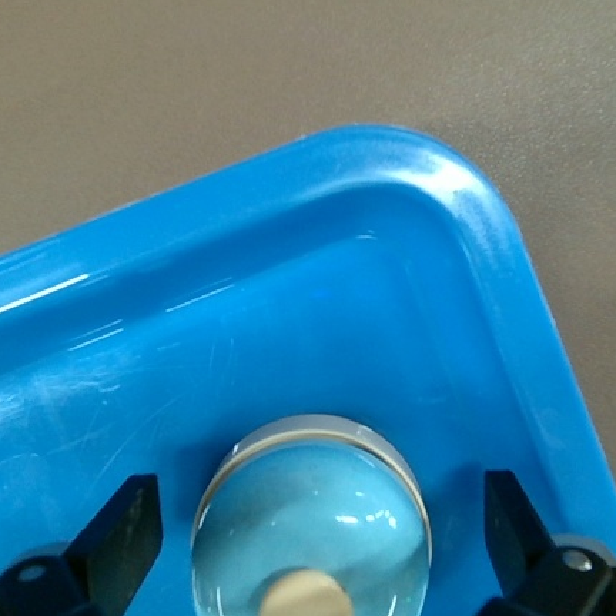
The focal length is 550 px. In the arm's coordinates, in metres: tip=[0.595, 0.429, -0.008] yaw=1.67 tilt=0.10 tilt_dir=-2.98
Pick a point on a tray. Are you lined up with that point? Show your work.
Tray: at (344, 273)
Where the gripper would land: (322, 482)
Gap right in the image ≈ 0.007 m
Gap up in the image ≈ 0.063 m
Image right, in the arm's axes = (cos(yaw), sin(yaw)) = (cos(1.67), sin(1.67)) = (-0.099, 0.995)
Image up, in the arm's axes = (-sin(yaw), cos(yaw)) = (-0.995, -0.099)
Move = gap right × image right + gap up × image up = 0.007 × (-0.099, 0.995) + 0.063 × (-0.995, -0.099) = (-0.063, 0.001) m
New position = tip + move = (0.595, 0.429) + (-0.063, 0.001) = (0.532, 0.430) m
Length of the move = √((-0.063)² + 0.001²) = 0.063 m
Lined up (within 0.02 m)? 0.063 ≥ 0.02, so no
